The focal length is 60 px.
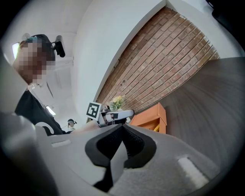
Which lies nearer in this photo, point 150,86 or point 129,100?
point 150,86

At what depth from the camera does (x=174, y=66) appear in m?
0.392

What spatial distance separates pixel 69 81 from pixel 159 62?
294.4 centimetres

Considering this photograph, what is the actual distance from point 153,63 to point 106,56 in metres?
0.518

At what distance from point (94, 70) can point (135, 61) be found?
61.3 cm

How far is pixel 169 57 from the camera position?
384 millimetres

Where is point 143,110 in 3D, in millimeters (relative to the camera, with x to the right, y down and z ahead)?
(256, 170, 697)

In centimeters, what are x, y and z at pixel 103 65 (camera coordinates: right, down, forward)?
(-24.6, -39.8, 66.4)

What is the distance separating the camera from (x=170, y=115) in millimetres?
280

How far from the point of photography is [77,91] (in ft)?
5.292

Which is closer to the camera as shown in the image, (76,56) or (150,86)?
(150,86)

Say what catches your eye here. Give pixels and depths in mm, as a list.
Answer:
- box (151, 115): 315 mm

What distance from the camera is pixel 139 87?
663 millimetres

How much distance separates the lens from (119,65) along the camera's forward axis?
693mm

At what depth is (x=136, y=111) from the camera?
2.641 ft

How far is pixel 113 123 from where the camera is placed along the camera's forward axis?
0.701 feet

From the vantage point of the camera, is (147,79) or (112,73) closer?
(147,79)

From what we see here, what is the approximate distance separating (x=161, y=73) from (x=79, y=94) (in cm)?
213.0
